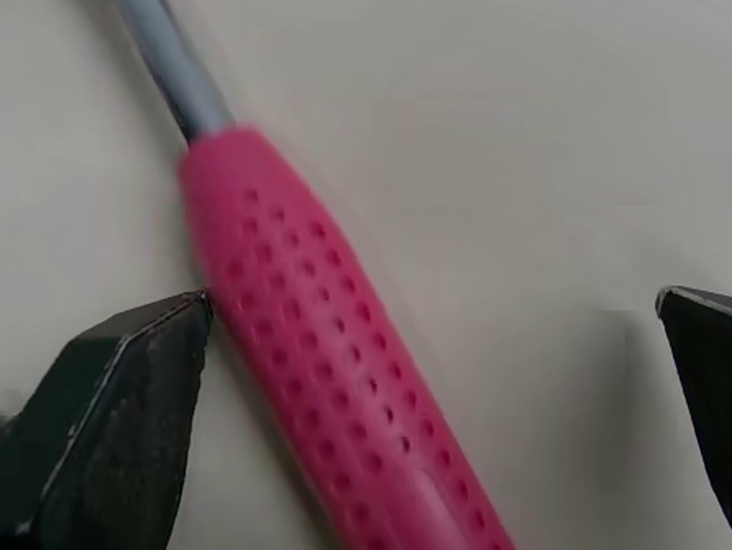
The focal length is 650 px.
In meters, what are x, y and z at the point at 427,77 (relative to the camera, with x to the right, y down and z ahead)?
(0.012, -0.038, 0.123)

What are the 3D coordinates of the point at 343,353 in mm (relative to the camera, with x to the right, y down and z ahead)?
(-3, 11, 94)

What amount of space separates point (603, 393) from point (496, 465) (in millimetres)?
21

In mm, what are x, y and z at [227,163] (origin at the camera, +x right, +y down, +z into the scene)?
(-22, -18, 104)

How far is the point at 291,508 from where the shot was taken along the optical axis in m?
0.101

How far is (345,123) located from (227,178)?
28 millimetres

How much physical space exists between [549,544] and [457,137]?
7.2 centimetres

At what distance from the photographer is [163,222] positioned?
115 mm

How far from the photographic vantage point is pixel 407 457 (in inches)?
3.53

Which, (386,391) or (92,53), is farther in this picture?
(92,53)

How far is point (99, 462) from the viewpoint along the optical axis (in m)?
0.064

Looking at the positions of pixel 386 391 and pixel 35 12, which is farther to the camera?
pixel 35 12

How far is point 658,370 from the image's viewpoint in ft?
0.341

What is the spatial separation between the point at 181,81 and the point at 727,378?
96mm

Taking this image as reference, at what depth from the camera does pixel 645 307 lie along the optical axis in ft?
0.353

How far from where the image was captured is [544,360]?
0.349ft

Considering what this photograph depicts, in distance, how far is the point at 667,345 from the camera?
0.345 ft

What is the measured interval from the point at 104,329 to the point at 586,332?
7.4cm

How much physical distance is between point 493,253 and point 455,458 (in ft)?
0.123

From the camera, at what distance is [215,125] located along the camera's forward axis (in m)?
0.111
